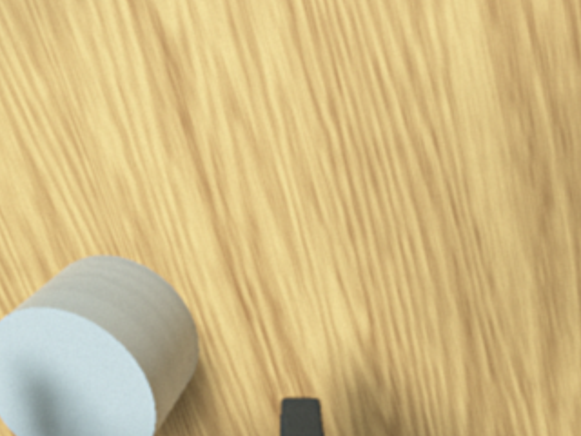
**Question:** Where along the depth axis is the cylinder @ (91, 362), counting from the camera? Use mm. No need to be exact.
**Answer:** roughly 159 mm

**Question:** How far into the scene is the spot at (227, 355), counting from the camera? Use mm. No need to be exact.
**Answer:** roughly 186 mm

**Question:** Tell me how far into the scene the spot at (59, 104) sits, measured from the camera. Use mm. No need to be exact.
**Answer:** roughly 170 mm

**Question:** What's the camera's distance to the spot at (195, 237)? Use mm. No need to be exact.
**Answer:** roughly 175 mm

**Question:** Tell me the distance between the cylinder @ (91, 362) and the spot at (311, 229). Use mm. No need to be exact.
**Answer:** roughly 62 mm

